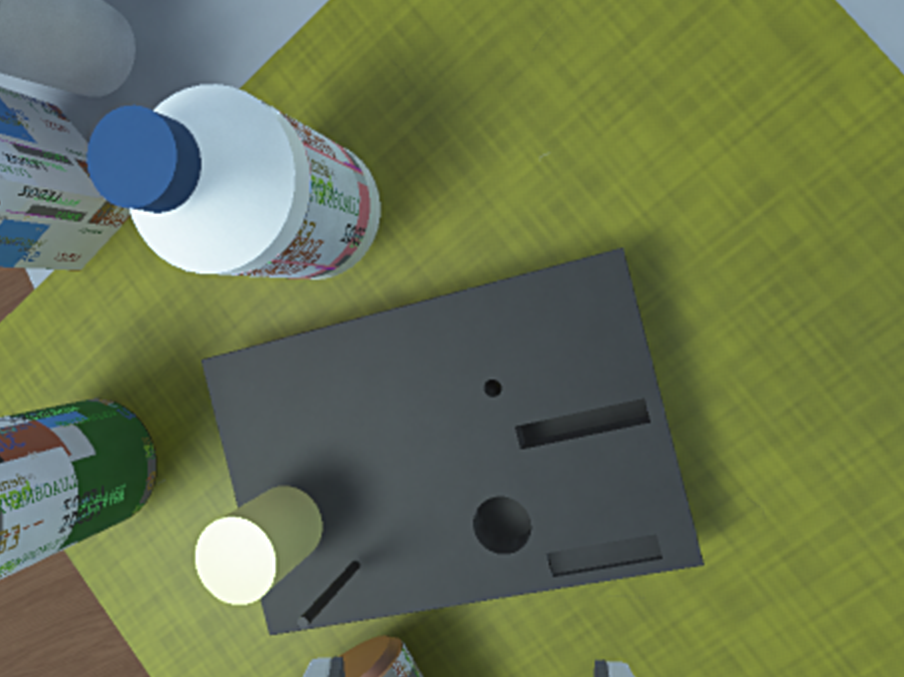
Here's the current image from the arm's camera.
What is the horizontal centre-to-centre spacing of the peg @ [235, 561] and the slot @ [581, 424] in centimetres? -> Around 14 cm
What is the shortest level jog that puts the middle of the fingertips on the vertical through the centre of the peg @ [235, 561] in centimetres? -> Around 12 cm
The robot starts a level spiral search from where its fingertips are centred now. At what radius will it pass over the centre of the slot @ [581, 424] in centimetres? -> Around 3 cm
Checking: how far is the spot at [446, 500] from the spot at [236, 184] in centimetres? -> Around 16 cm
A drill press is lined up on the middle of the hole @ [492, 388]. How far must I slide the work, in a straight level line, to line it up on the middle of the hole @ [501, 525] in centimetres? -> Around 6 cm
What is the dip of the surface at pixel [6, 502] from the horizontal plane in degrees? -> Around 90°
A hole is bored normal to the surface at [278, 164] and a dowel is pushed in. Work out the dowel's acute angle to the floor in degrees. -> Around 37°
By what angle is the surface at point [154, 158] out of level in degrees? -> Around 0°
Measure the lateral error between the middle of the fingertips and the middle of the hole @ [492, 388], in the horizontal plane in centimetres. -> Around 4 cm
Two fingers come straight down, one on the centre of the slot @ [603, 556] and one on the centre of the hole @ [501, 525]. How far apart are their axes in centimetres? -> Around 4 cm
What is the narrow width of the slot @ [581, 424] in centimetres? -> Around 1 cm
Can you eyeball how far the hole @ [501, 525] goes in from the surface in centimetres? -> Around 2 cm
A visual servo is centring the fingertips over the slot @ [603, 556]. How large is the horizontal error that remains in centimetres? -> Around 4 cm
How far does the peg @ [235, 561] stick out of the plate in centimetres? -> Around 5 cm
